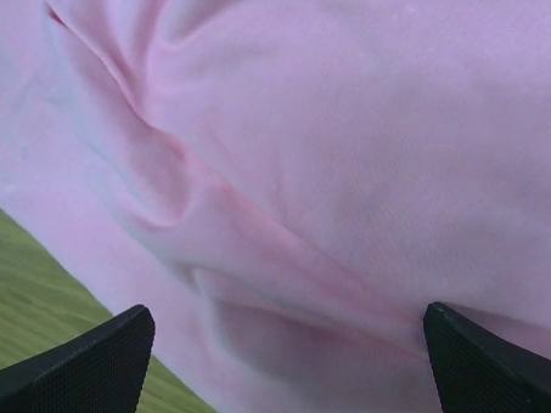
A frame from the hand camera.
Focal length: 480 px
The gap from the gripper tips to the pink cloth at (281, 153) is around 5.4 cm.
